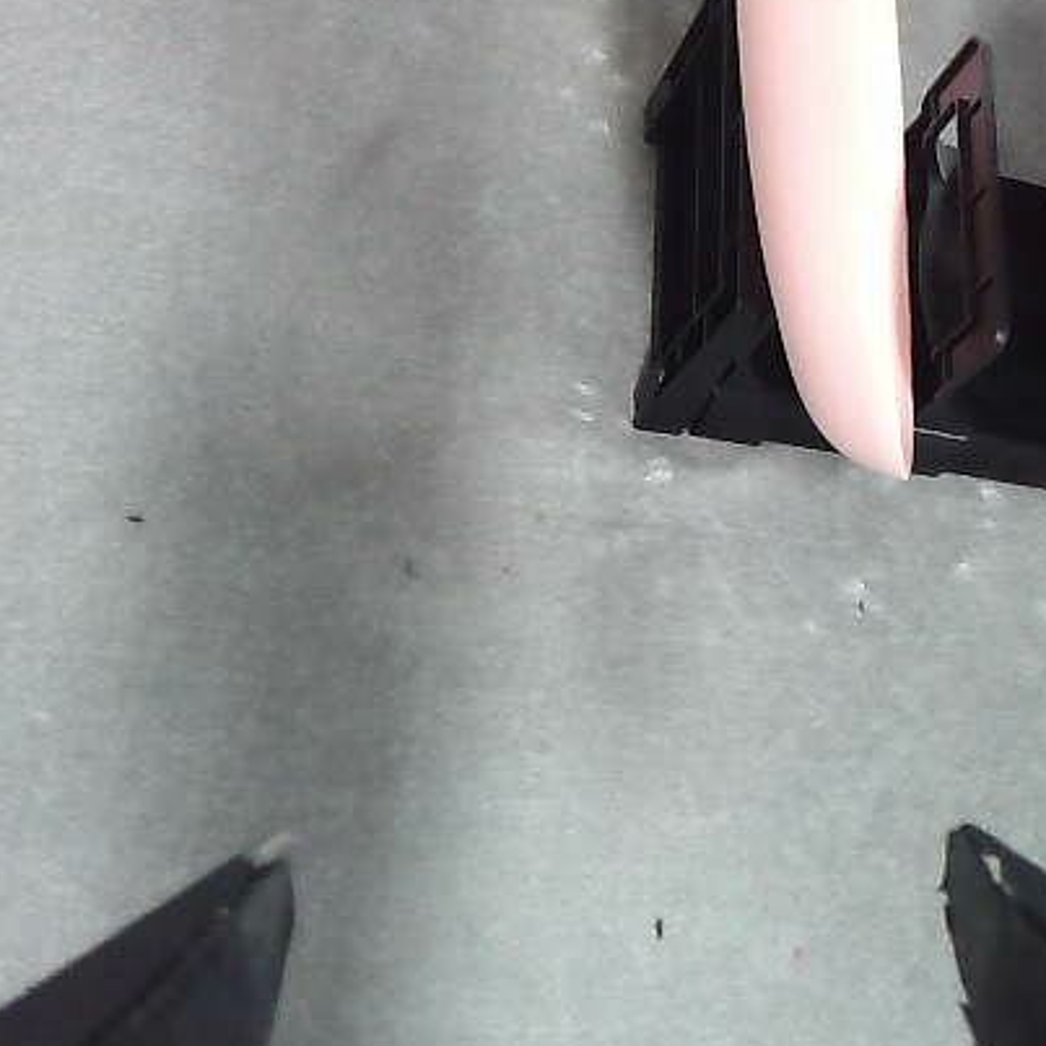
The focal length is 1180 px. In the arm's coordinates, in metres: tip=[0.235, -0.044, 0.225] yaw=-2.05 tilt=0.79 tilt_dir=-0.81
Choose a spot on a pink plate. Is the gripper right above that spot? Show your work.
Pink plate: pixel (824, 206)
Going straight down, the gripper lands at: (384, 981)
Offset right in the picture ≈ 0.066 m
Offset up in the picture ≈ 0.153 m
Picture right, in the arm's axes = (cos(yaw), sin(yaw)) = (cos(-2.05), sin(-2.05)) = (-0.461, -0.887)
Picture up, in the arm's axes = (-sin(yaw), cos(yaw)) = (0.887, -0.461)
Move = offset right · picture right + offset up · picture up = 0.066 · (-0.461, -0.887) + 0.153 · (0.887, -0.461) = (0.105, -0.129) m
Goal = tip + move = (0.235, -0.044) + (0.105, -0.129) = (0.340, -0.173) m
Distance to move = √(0.105² + (-0.129)²) = 0.166 m
Lined up (within 0.02 m)? 0.166 ≥ 0.02, so no
